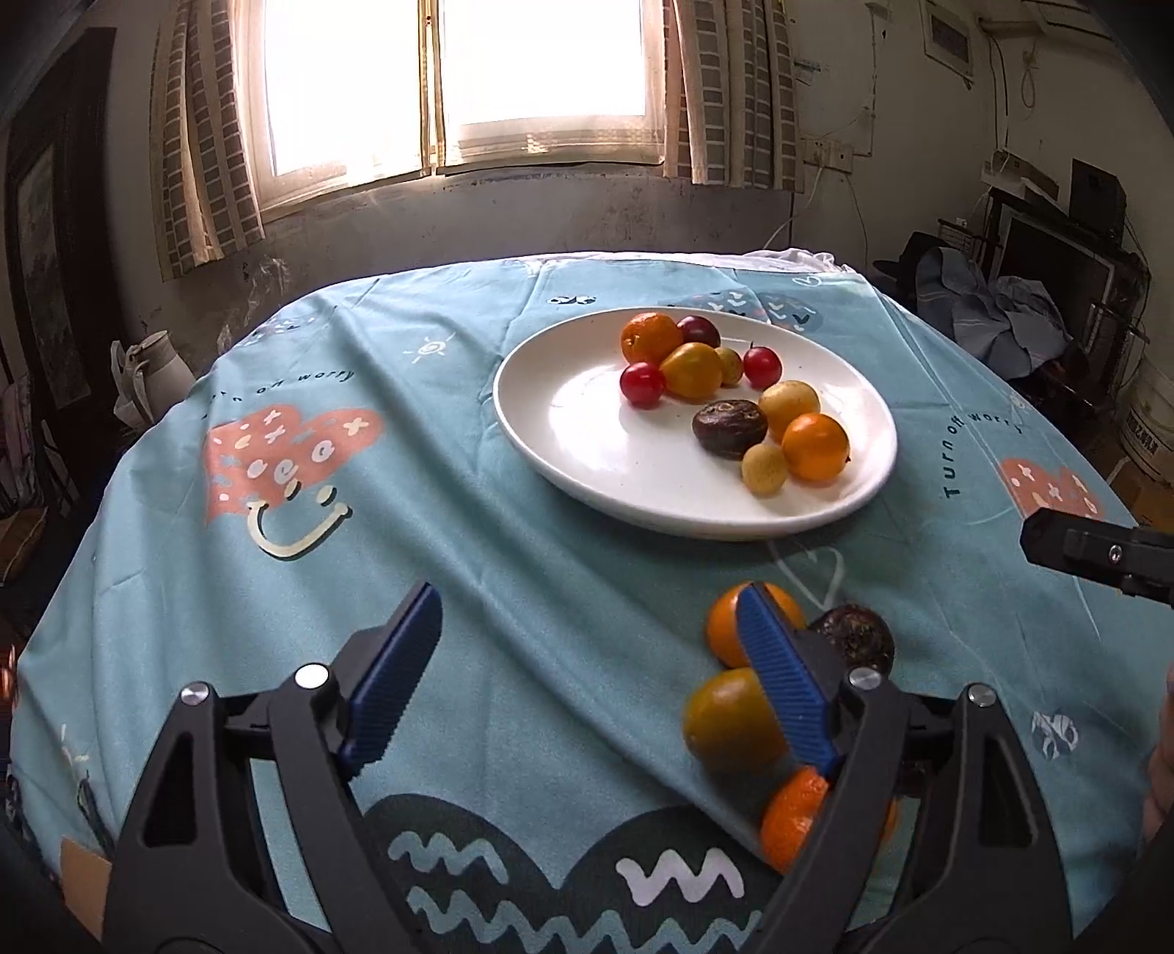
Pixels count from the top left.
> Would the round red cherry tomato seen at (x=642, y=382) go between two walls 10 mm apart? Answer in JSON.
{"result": false}
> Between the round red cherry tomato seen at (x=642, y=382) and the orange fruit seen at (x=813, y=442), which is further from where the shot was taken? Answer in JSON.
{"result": "round red cherry tomato"}
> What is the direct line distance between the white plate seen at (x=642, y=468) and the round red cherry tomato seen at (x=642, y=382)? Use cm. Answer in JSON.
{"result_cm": 6.5}
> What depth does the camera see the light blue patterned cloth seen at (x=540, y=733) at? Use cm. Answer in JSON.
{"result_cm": 14.3}
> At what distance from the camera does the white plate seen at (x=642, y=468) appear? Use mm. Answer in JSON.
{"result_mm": 248}
